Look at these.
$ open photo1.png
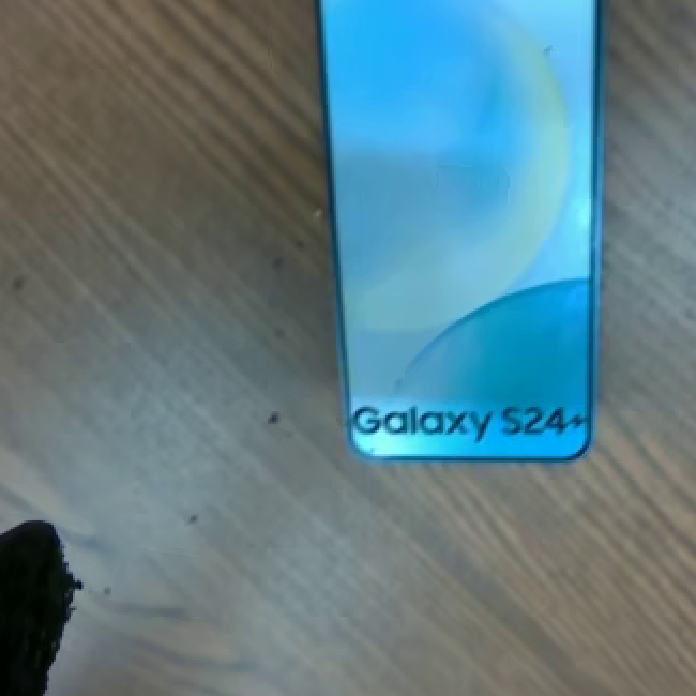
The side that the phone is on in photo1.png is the right.
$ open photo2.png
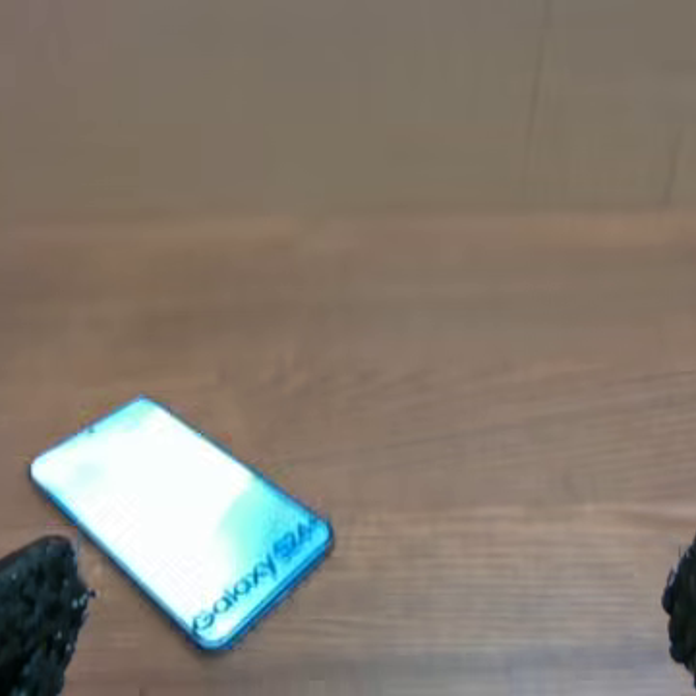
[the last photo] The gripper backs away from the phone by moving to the right.
